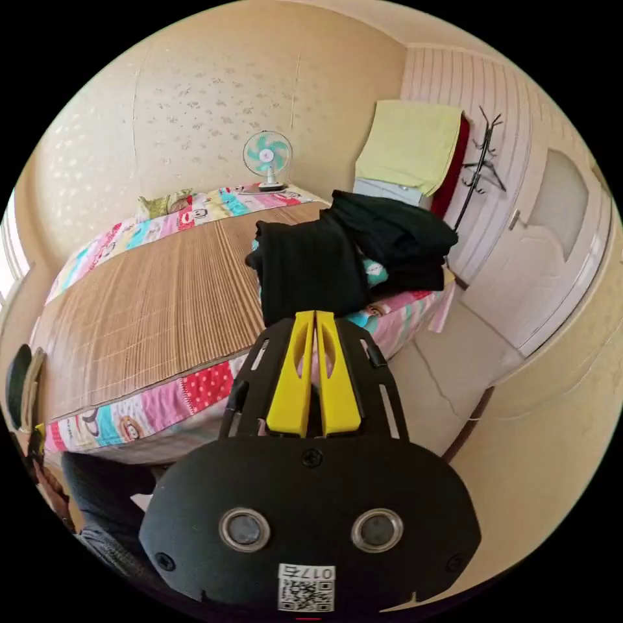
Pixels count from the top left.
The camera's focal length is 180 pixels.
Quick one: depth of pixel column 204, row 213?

105 cm

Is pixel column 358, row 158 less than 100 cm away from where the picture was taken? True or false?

False

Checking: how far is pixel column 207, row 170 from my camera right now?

124 cm

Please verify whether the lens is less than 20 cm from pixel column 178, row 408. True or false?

False

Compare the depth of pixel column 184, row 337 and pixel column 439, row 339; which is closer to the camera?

Pixel column 184, row 337

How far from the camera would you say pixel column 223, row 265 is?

65 cm

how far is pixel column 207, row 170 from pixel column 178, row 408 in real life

196 cm

